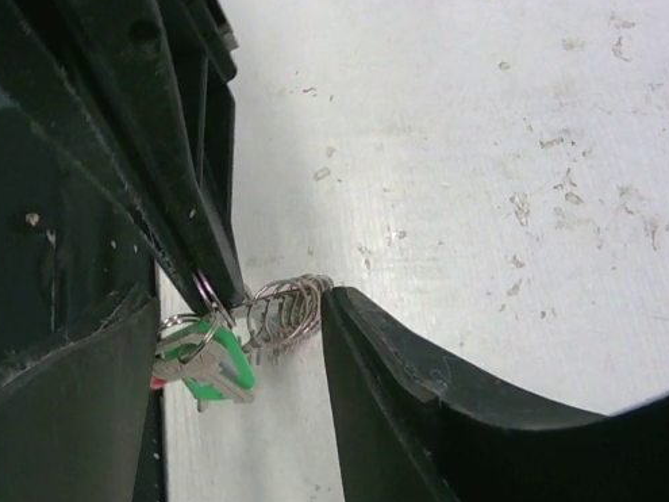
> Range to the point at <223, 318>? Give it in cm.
17.3 cm.
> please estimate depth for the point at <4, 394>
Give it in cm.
7.3 cm.
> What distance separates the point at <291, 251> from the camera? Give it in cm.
36.1 cm.
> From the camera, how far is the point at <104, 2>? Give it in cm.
13.1 cm.
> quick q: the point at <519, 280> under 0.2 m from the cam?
No.
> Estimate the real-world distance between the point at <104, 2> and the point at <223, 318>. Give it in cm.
9.2 cm.
